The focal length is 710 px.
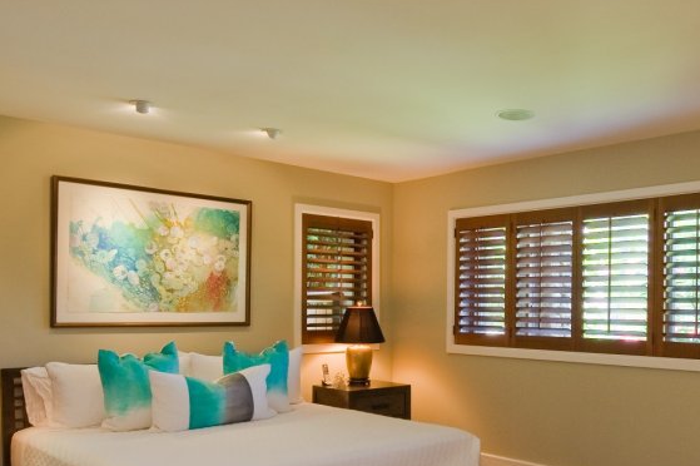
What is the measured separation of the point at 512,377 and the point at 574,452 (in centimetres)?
78

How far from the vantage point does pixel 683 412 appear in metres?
4.12

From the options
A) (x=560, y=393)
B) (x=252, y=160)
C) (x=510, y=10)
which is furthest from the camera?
(x=252, y=160)

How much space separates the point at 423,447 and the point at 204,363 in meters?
1.85

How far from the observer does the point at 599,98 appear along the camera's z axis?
12.3 feet

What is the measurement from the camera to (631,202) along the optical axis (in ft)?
15.1

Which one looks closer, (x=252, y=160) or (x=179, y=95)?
(x=179, y=95)

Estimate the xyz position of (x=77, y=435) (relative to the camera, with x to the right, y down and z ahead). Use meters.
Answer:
(-1.46, 1.14, 4.23)

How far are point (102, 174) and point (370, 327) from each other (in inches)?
84.8

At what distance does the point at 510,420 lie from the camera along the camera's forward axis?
17.5 ft

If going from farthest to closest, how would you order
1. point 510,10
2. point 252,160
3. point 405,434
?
point 252,160, point 405,434, point 510,10

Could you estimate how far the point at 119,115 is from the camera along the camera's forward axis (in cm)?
477

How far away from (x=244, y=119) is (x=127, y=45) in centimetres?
121

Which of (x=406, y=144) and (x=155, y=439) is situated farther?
(x=406, y=144)

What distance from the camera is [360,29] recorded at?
3084 mm

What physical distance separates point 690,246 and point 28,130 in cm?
420

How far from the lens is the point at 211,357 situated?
5089mm

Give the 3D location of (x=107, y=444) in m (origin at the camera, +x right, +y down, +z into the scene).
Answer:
(-1.21, 1.11, 3.92)

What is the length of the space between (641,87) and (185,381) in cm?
307

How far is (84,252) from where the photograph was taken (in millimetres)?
5075

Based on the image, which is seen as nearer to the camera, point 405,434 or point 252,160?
point 405,434

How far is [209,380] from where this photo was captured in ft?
16.3

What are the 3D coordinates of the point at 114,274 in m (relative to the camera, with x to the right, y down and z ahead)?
(-1.50, 0.31, 5.18)
